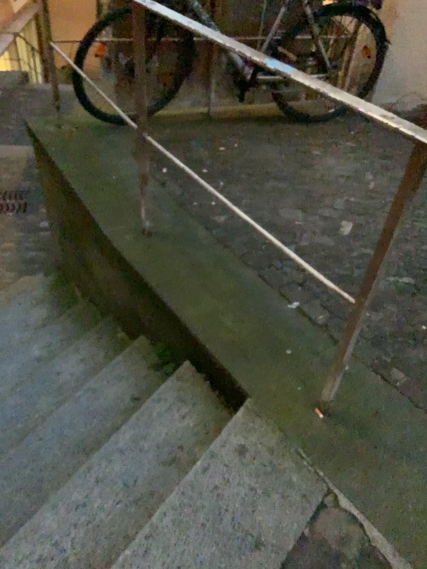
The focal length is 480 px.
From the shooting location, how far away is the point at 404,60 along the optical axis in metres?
2.93

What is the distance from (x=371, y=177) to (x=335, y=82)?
0.71 m

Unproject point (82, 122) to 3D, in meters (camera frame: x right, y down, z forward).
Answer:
(-0.78, -0.93, 2.85)

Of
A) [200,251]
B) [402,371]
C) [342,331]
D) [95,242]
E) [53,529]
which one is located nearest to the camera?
[342,331]

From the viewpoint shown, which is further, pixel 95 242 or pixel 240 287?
pixel 95 242

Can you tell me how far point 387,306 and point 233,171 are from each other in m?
1.12

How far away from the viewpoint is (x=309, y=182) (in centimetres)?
250

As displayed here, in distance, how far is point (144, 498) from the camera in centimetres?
142

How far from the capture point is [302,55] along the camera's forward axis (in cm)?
269

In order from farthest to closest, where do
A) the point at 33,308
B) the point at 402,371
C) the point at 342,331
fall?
the point at 33,308 > the point at 402,371 > the point at 342,331

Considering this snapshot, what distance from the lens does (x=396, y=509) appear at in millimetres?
1251

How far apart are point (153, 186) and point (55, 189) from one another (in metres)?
0.84

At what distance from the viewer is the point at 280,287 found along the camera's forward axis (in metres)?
1.89

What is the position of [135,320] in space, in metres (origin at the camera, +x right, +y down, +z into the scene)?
(-0.37, 0.20, 2.29)

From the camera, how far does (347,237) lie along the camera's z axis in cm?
216

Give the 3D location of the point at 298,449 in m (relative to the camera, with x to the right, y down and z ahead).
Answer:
(0.25, 0.49, 1.37)

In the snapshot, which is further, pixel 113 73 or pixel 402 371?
pixel 113 73

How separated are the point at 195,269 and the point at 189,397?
0.52m

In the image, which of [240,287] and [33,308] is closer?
[240,287]

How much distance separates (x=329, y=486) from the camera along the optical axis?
129cm

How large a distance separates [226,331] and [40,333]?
56.7 inches

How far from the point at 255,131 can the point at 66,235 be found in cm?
132

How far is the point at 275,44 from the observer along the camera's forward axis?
2654 mm
